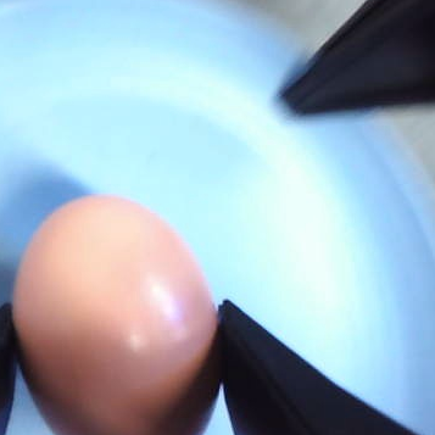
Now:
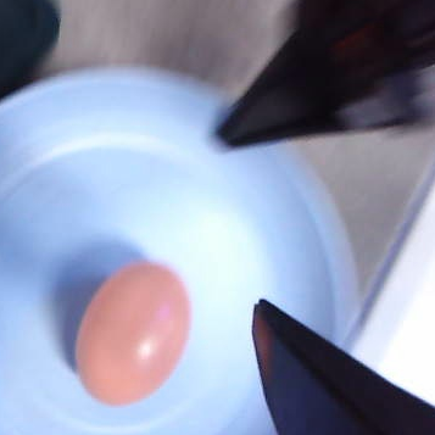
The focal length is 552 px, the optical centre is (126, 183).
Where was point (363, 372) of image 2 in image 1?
on the gripper
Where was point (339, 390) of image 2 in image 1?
on the gripper
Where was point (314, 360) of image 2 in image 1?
on the gripper
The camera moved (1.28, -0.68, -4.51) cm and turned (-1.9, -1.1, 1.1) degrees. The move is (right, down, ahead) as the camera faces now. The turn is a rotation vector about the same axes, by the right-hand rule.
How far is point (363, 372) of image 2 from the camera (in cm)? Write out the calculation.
Same point in image 1: it moves with the camera, so can't triangulate
Depth ≈ 9.2 cm
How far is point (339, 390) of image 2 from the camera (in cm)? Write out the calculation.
Same point in image 1: it moves with the camera, so can't triangulate
Depth ≈ 8.6 cm
